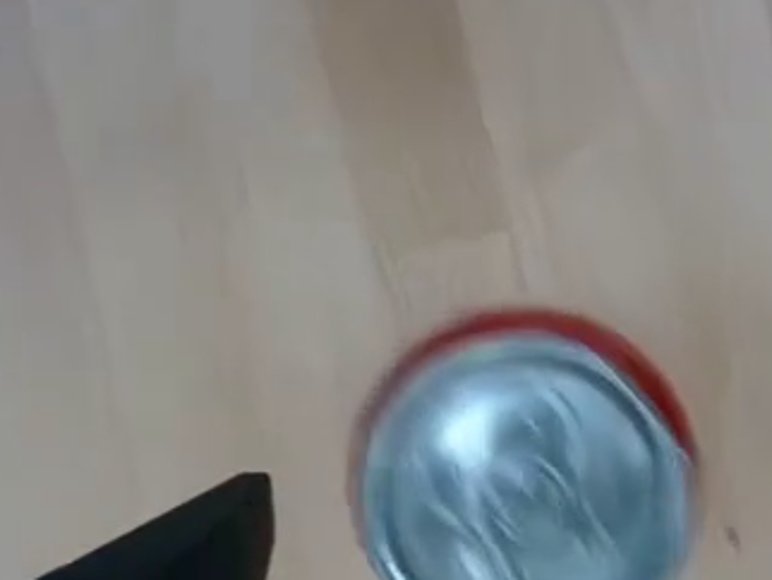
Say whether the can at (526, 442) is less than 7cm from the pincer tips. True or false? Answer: False.
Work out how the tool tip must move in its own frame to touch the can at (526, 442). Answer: Right: 1.3cm; down: 4.7cm; forward: 12.0cm.
